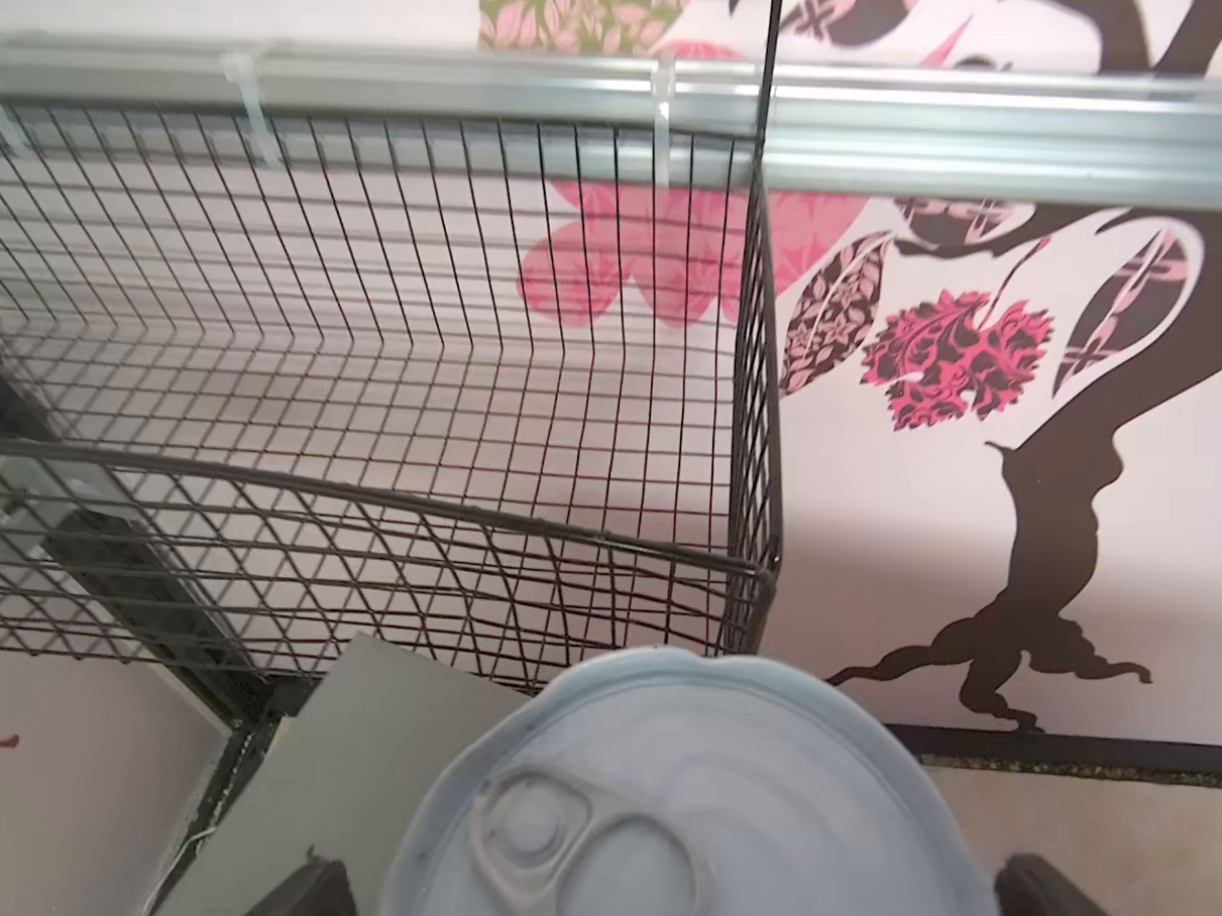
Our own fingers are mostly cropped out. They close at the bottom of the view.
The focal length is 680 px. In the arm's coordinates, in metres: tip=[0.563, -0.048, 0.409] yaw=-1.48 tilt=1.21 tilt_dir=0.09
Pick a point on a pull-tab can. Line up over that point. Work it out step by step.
Pull-tab can: at (785, 778)
Going straight down, the gripper lands at: (658, 905)
Offset right in the image ~ 0.017 m
Offset up in the image ~ 0.010 m
Image right, in the arm's axes = (cos(yaw), sin(yaw)) = (cos(-1.48), sin(-1.48)) = (0.091, -0.996)
Image up, in the arm's axes = (-sin(yaw), cos(yaw)) = (0.996, 0.091)
Move = offset right * image right + offset up * image up = 0.017 * (0.091, -0.996) + 0.010 * (0.996, 0.091) = (0.012, -0.016) m
New position = tip + move = (0.563, -0.048) + (0.012, -0.016) = (0.575, -0.064) m
Length of the move = sqrt(0.012**2 + (-0.016)**2) = 0.02000 m
Already lined up (within 0.02 m)? 0.02000 >= 0.02, so no
